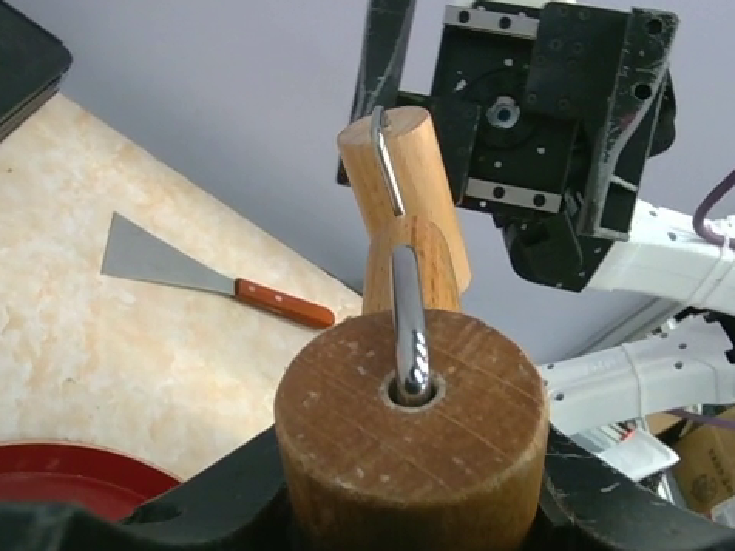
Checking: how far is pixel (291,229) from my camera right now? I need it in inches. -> 34.0 in.
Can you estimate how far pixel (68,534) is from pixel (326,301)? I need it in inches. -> 29.2 in.
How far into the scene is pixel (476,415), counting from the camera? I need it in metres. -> 0.078 m.
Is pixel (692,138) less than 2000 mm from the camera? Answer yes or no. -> Yes.
